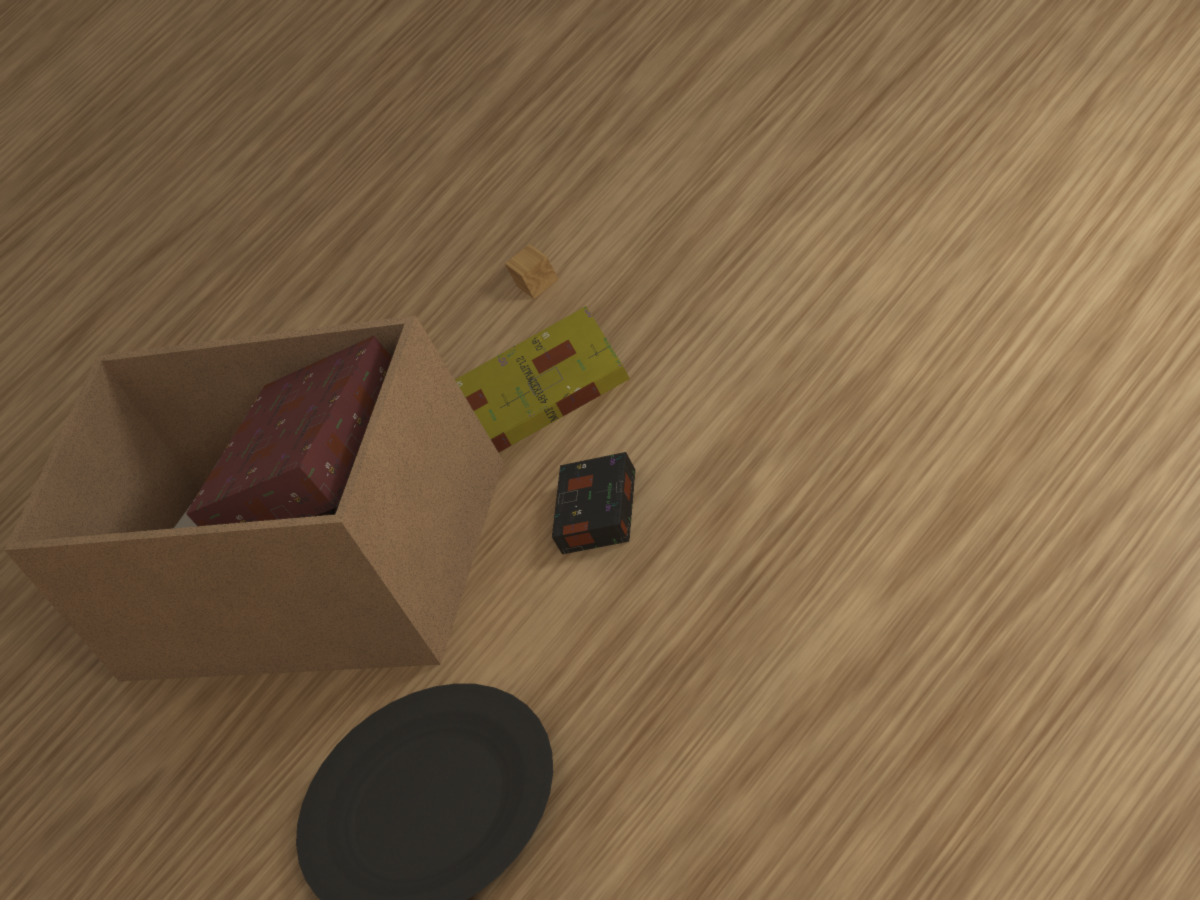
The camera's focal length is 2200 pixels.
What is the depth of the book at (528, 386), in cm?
233.2
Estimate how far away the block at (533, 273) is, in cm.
244.4
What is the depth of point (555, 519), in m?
2.162
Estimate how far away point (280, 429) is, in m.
2.117
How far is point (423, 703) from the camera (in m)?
2.085
